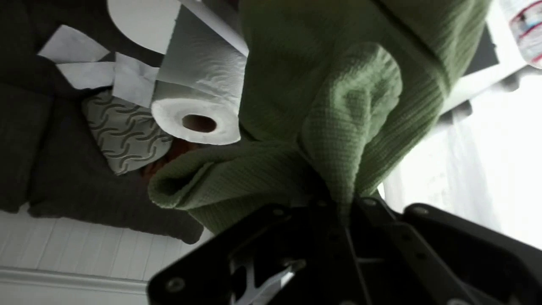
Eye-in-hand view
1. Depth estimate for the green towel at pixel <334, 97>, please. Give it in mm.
About 136 millimetres
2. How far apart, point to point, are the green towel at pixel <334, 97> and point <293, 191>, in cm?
About 4.9 centimetres
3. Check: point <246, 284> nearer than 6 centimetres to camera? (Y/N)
N
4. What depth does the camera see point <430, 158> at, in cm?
About 93.9 centimetres
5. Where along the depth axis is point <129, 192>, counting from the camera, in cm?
About 145.8 centimetres
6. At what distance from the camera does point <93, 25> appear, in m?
About 1.103 metres
